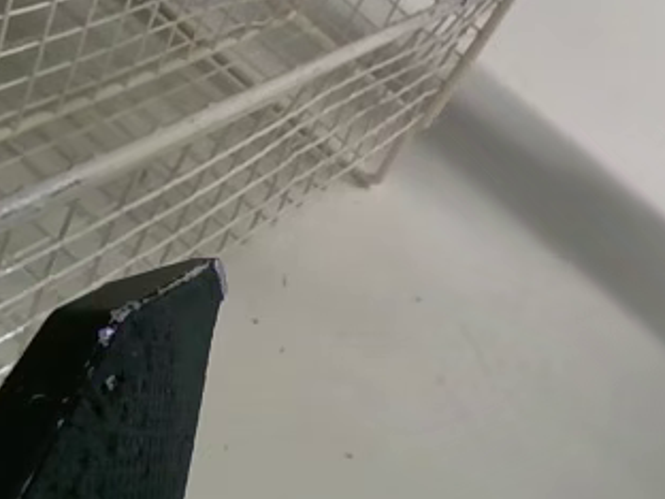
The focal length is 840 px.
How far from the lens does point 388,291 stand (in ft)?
0.98

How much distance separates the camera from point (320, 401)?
0.843 feet

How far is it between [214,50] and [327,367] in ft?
0.46

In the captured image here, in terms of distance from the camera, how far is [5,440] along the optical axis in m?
0.07

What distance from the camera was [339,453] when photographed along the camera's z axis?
24.8cm

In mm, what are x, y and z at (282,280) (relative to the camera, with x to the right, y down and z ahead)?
(-16, 10, 282)

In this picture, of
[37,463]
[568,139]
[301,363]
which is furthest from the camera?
[568,139]

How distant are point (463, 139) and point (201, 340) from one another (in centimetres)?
29.6

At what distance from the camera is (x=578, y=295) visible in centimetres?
34.0

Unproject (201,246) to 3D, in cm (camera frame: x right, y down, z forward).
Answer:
(-4.1, -0.1, 27.5)

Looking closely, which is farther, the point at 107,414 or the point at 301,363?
the point at 301,363

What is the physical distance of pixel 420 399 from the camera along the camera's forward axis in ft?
0.90

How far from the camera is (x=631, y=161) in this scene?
428 millimetres

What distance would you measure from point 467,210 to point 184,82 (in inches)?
4.86

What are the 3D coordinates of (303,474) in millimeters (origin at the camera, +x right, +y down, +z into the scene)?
(-7, 63, 239)

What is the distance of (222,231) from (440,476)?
0.10 metres

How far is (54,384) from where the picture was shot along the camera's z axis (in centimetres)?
7.0

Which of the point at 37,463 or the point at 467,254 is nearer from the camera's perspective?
the point at 37,463

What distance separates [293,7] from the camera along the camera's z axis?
342 millimetres

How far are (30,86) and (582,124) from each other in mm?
273

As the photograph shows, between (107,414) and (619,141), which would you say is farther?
(619,141)

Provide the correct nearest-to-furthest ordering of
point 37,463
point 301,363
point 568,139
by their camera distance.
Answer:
point 37,463 < point 301,363 < point 568,139

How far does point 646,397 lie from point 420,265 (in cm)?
10.4
